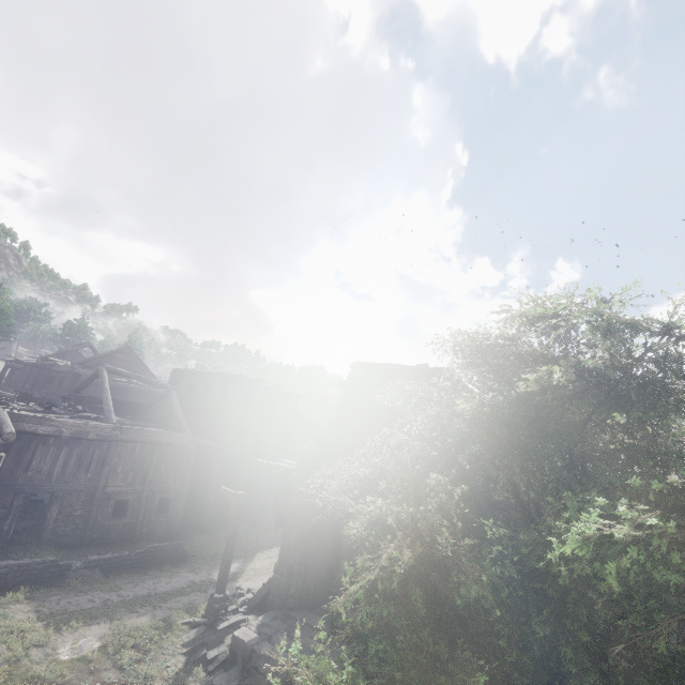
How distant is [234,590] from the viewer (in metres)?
15.7

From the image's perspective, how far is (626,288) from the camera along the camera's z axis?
5.31m

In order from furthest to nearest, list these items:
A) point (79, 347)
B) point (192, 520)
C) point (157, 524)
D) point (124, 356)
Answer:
1. point (79, 347)
2. point (124, 356)
3. point (192, 520)
4. point (157, 524)

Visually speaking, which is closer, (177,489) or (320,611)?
(320,611)

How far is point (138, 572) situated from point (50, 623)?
4655 millimetres

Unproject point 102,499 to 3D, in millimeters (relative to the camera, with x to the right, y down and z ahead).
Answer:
(-12486, 8148, 17797)

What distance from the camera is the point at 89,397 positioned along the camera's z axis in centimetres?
2366

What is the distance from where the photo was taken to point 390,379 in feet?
44.3

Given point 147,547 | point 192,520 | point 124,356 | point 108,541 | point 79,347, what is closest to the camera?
point 147,547

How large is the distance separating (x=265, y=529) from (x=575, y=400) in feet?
88.6

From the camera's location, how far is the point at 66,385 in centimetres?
3117

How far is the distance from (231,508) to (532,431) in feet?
40.3

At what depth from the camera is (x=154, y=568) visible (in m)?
16.0

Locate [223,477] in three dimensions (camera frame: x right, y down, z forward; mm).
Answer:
(-9283, 10531, 26641)

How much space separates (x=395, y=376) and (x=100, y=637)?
12846mm

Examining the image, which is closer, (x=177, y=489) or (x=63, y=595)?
(x=63, y=595)

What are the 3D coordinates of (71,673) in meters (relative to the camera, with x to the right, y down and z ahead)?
(-7.32, 8.94, 9.24)

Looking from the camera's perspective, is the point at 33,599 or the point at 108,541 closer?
the point at 33,599

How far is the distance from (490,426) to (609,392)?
175cm

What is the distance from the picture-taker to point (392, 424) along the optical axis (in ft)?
42.5

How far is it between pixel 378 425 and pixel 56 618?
488 inches

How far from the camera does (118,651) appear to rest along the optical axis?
10.5m

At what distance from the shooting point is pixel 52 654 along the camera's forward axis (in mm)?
9711
